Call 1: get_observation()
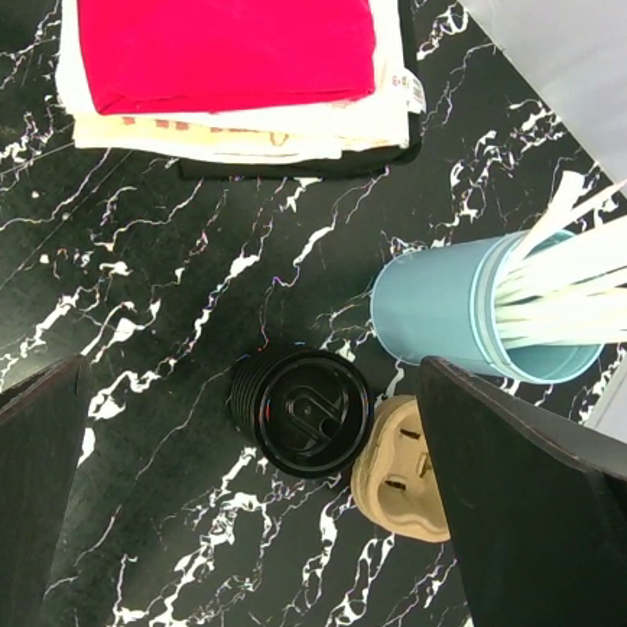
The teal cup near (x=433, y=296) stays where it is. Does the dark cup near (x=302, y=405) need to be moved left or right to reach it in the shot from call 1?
Right.
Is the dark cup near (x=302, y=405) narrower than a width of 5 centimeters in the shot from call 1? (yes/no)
No.
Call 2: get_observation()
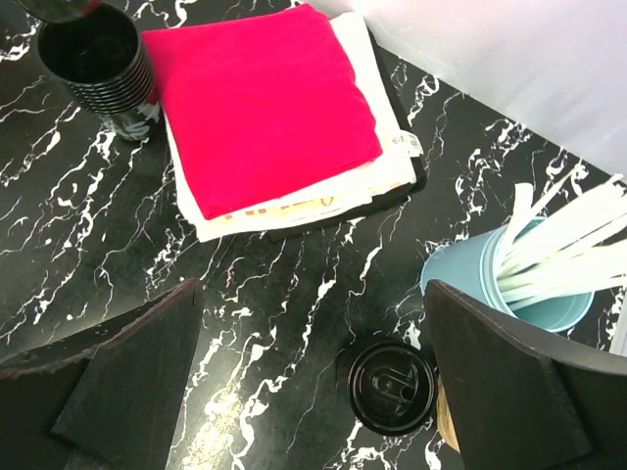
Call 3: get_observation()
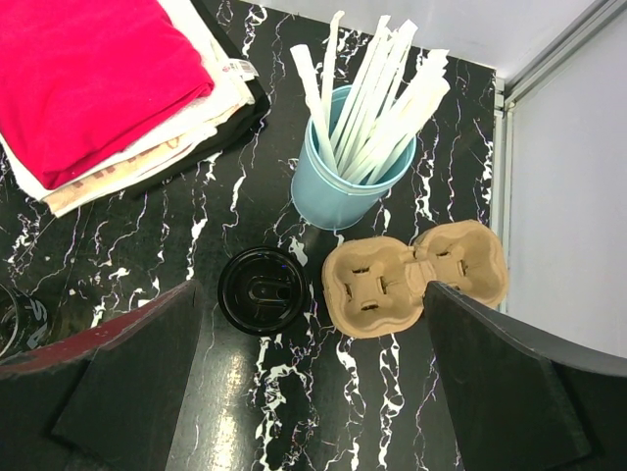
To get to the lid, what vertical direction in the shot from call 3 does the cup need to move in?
Down.
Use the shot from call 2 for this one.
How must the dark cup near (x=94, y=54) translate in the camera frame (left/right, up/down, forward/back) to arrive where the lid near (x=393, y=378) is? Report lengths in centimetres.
30.7 centimeters to the right, 33.4 centimeters down and 0.3 centimeters back.
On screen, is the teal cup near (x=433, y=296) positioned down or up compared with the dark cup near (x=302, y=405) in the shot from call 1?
Up.
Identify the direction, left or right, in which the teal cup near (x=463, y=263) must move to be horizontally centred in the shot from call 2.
Left.
